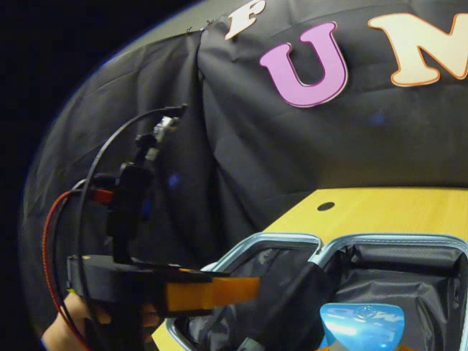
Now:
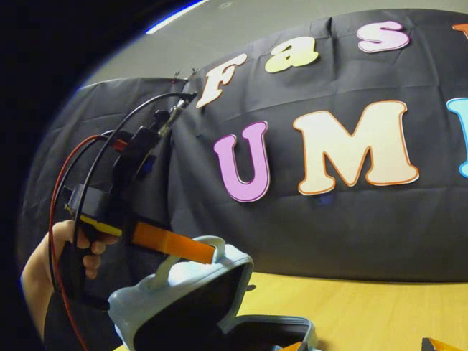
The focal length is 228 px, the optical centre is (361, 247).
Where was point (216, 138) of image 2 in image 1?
[261, 53]
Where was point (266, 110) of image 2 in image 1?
[325, 17]
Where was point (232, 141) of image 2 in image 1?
[287, 49]
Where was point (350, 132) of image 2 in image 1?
[445, 31]
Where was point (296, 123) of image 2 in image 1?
[371, 23]
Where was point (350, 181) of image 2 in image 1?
[458, 73]
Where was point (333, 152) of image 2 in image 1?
[430, 46]
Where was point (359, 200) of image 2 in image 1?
out of view
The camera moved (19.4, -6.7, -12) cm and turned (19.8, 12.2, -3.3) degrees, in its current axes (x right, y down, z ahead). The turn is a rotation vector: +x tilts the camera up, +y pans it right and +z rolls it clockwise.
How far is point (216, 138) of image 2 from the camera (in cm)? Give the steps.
Same point in image 1: (261, 53)
Lens distortion: too large to triangulate
Estimated depth ≈ 68.5 cm
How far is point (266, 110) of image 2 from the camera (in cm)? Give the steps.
Same point in image 1: (325, 17)
Lens distortion: too large to triangulate
Estimated depth ≈ 62.3 cm
